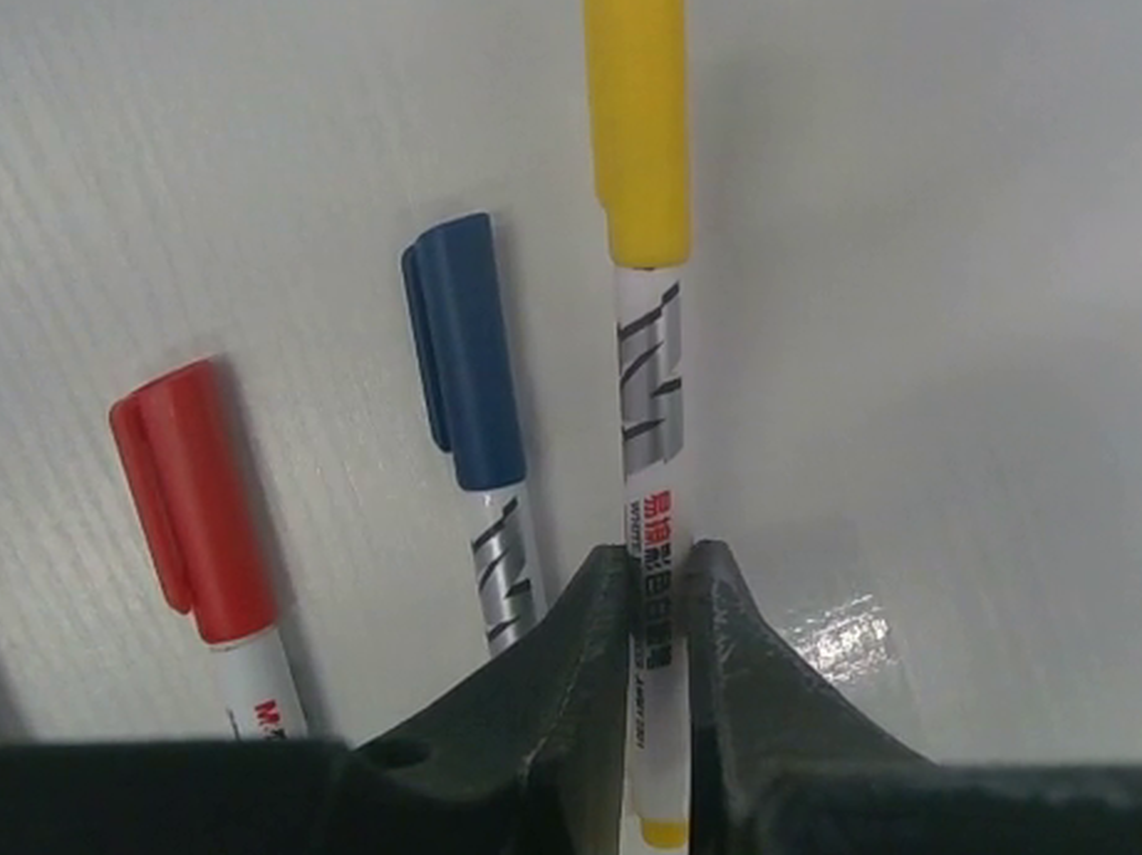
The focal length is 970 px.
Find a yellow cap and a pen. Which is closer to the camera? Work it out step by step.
Yellow cap: pixel (635, 26), depth ≈ 11.1 cm
Pen: pixel (172, 439), depth ≈ 13.9 cm
Compare the depths: 11.1 < 13.9
Closer: yellow cap
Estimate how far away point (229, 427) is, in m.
0.148
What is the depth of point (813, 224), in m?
0.162
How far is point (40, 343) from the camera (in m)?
0.143
